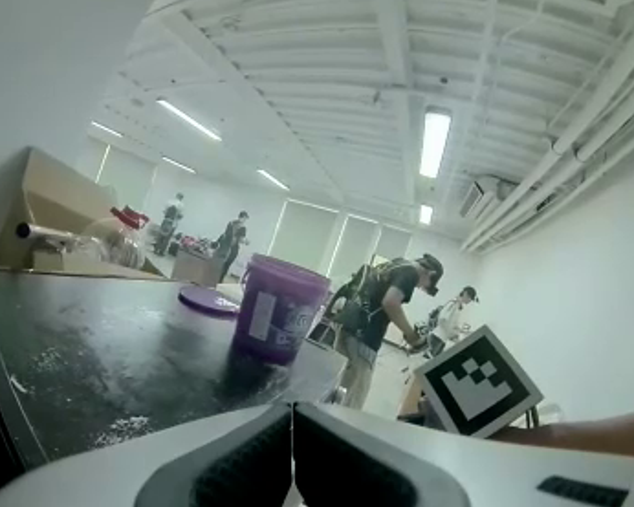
Work out how far point (x=418, y=244) is from the camera's viewpoint. A rough figure will do.
4.5 meters.
Work out how far the purple detergent bucket at (x=281, y=304) is from the camera's viewpoint. A rough figure will do.
0.5 meters.
Work out how far point (x=468, y=118) is from the camera's viewpoint. A rough figure will do.
2.0 meters.
Work out how far point (x=182, y=310) is from the camera's viewpoint. A rough figure will do.
0.5 meters.
Work out how far point (x=96, y=191) is from the camera's viewpoint. A rough figure will do.
1.2 meters.
Work out how far point (x=68, y=204) is from the camera's viewpoint. A rough figure will do.
1.0 meters.
What's the depth to point (x=411, y=143)? A rough figure will do.
2.7 meters.
